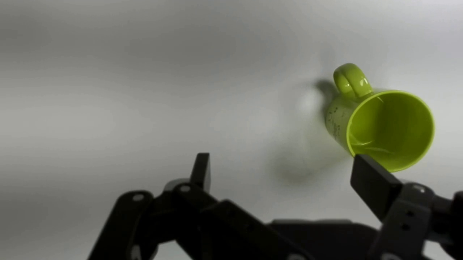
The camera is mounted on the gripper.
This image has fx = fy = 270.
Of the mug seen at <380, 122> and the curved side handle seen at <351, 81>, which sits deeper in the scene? It's the mug.
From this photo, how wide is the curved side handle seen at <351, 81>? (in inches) My estimate is 1.3 inches.
